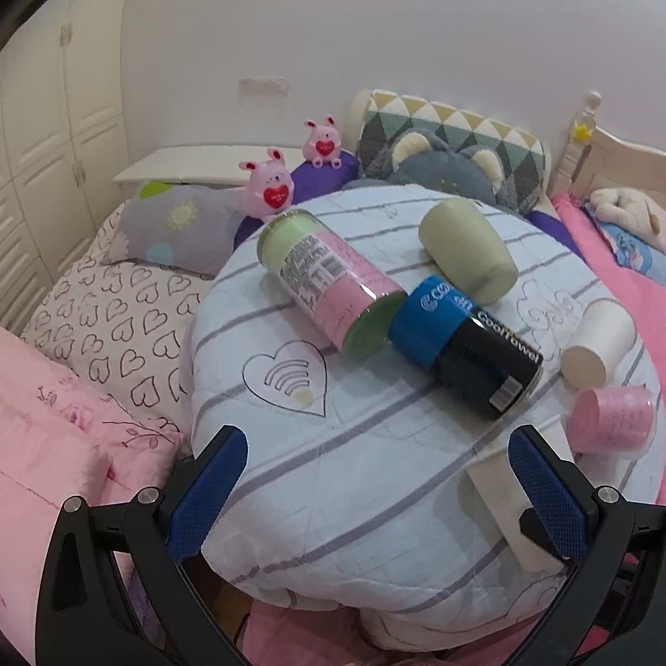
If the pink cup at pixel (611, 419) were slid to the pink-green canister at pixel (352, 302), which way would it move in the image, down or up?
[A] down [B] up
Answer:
B
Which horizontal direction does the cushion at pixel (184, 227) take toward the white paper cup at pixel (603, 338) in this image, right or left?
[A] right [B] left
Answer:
A
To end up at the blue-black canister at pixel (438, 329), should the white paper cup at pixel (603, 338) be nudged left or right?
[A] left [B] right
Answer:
A
